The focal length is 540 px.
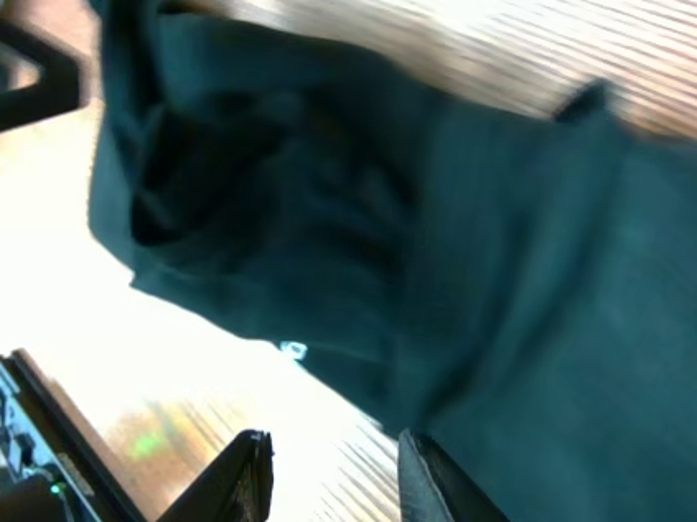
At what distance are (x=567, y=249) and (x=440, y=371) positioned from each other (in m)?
0.064

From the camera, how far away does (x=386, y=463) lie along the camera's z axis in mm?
239

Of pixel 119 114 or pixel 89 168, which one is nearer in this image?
pixel 119 114

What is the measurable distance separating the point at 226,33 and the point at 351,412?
170 mm

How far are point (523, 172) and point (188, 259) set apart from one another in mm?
124

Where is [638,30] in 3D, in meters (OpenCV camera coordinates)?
(0.085, -0.068, 0.158)

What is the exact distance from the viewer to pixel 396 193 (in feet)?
0.639

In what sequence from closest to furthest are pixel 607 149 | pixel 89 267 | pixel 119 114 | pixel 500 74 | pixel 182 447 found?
pixel 607 149 < pixel 500 74 < pixel 119 114 < pixel 182 447 < pixel 89 267

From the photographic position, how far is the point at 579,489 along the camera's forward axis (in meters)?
0.185

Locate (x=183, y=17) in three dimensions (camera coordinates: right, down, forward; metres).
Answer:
(-0.066, -0.098, 0.212)

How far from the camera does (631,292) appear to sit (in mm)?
164

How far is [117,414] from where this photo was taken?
1.221ft

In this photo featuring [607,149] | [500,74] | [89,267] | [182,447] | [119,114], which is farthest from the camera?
[89,267]

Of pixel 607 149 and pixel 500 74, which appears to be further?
pixel 500 74

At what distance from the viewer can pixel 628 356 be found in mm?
169

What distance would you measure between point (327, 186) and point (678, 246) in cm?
11.3

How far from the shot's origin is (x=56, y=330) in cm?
40.5

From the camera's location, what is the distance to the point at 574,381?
0.591ft

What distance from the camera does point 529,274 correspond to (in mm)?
179

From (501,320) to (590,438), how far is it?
0.048 metres

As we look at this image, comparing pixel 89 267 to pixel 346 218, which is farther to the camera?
pixel 89 267

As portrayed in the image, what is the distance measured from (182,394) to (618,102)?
0.901ft

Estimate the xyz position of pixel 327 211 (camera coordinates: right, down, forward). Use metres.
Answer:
(-0.008, -0.018, 0.199)
